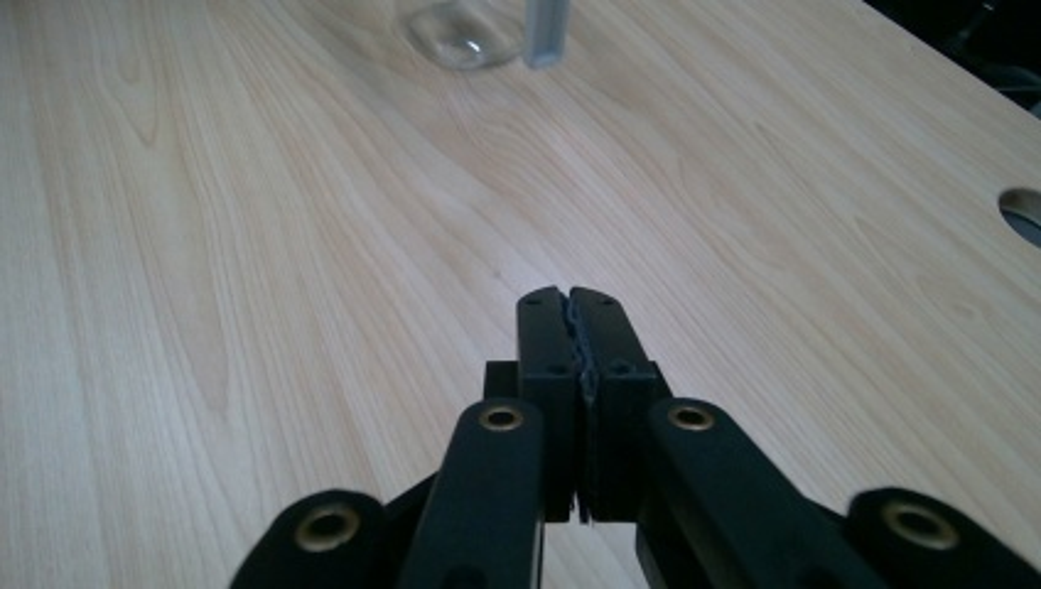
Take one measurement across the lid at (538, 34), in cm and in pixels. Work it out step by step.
Real size ~ 2.0 cm
Edges: (524, 34), (563, 34)
Size in pixels = 563 - 524 = 39 px
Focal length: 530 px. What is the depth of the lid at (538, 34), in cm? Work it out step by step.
Depth = focal length * real size / size in pixels = 530 * 2.0 / 39 = 27.2 cm
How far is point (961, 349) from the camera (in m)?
0.23
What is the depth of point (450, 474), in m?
0.06
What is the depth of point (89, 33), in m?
0.28
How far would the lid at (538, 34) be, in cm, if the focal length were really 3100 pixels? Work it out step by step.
Depth = focal length * real size / size in pixels = 3100 * 2.0 / 39 = 159.0 cm
